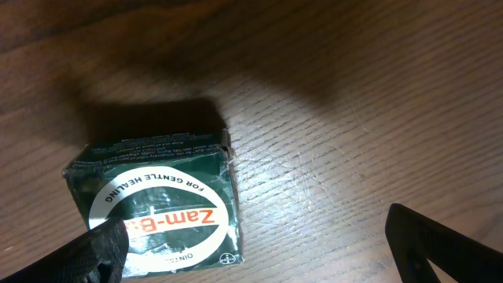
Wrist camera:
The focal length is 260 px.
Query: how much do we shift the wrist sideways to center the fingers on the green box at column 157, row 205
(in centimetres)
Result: Left by 4 centimetres.
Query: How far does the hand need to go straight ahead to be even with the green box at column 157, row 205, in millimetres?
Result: Roughly 11 millimetres.
